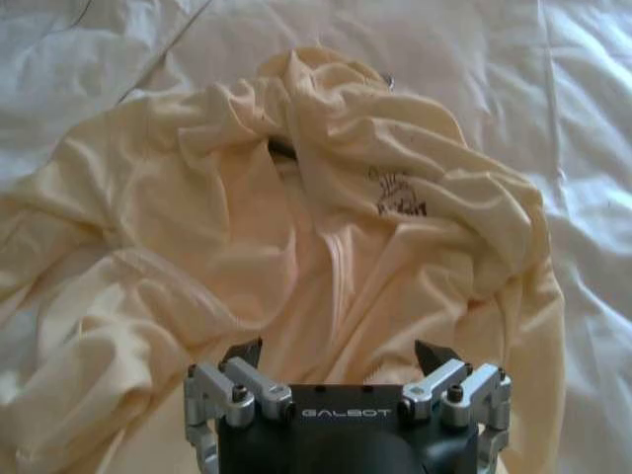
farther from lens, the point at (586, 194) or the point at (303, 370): The point at (586, 194).
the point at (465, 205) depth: 30 cm.
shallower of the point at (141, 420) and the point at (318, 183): The point at (141, 420).
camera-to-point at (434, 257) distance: 30 cm.
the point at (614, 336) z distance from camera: 27 cm.
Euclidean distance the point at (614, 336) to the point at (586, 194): 14 cm.
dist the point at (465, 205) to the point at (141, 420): 31 cm.
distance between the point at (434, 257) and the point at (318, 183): 14 cm.
